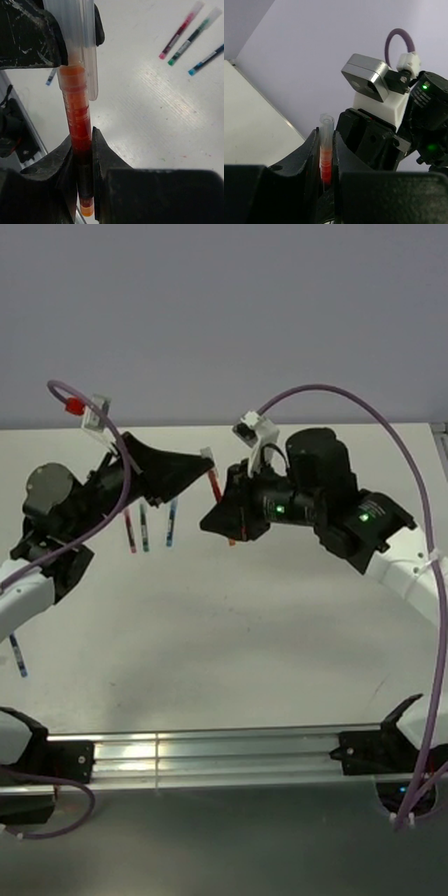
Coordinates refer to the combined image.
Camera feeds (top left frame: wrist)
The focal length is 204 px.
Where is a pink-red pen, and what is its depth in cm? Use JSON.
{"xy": [180, 31], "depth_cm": 42.7}
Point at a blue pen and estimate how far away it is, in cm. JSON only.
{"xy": [221, 48], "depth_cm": 38.0}
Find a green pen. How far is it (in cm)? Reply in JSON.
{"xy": [193, 36], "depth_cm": 41.2}
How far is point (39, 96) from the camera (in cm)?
58.3
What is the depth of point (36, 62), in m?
0.062
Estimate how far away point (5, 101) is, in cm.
62.9
